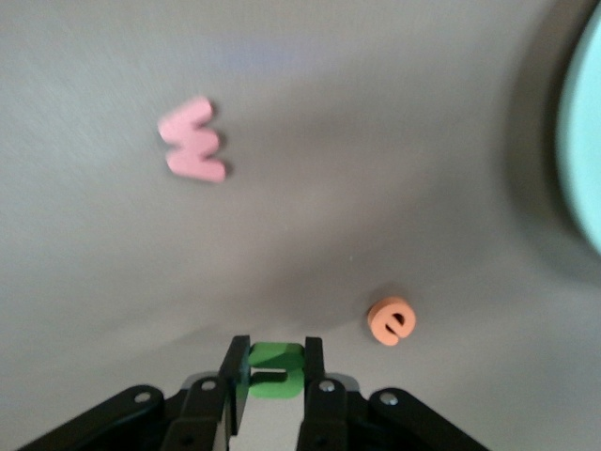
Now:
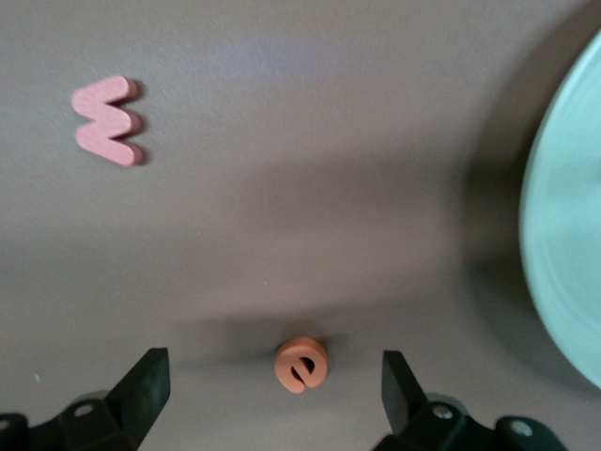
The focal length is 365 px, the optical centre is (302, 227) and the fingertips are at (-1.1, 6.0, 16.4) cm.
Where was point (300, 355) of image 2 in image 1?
[391, 313]
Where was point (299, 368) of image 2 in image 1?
[391, 324]
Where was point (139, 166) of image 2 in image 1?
[228, 179]
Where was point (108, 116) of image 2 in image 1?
[195, 140]
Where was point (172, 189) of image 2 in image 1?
[259, 193]
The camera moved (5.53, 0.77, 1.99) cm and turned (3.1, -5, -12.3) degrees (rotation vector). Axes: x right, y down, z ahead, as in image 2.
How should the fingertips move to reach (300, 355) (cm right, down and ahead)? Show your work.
In image 1: (391, 313)
Lens distortion: small
Corrected for the turn = (391, 313) rotated by (-3.1, 5, 12.3) degrees = (403, 358)
Shift in x = 403 - 300 = 103 px
Pixels from centre = 403 - 302 = 101 px
Depth = (focal length * move right - pixels from centre * move ahead) / shift = (365 * 5.53 - 101 * 1.99) / 103 = (2018.45 - 200.99) / 103 = 1817.46 / 103 = 17.6 cm
Right of the camera = (x - centre x) * depth / focal length = (300 - 302) * 17.6 / 365 = -0.1 cm
Down from the camera = (y - centre y) * depth / focal length = (355 - 227) * 17.6 / 365 = 6.2 cm
From the fingertips = (right, down, depth) - fingertips = (-0.1, 6.2, 17.6) - (-1.1, 6.0, 16.4) = (1.0, 0.2, 1.2) cm
If I closed now, would that point be between the fingertips? maybe
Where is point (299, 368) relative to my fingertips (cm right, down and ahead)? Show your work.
In image 1: (391, 324)
Lens distortion: small
Corrected for the turn = (391, 324) rotated by (-3.1, 5, 12.3) degrees = (401, 369)
Shift in x = 401 - 299 = 102 px
Pixels from centre = 401 - 302 = 99 px
Depth = (focal length * move right - pixels from centre * move ahead) / shift = (365 * 5.53 - 99 * 1.99) / 102 = (2018.45 - 197.01) / 102 = 1821.44 / 102 = 17.9 cm
Right of the camera = (x - centre x) * depth / focal length = (299 - 302) * 17.9 / 365 = -0.1 cm
Down from the camera = (y - centre y) * depth / focal length = (368 - 227) * 17.9 / 365 = 6.9 cm
From the fingertips = (right, down, depth) - fingertips = (-0.1, 6.9, 17.9) - (-1.1, 6.0, 16.4) = (1.0, 0.9, 1.5) cm
If I closed now, would that point be between the fingertips? maybe
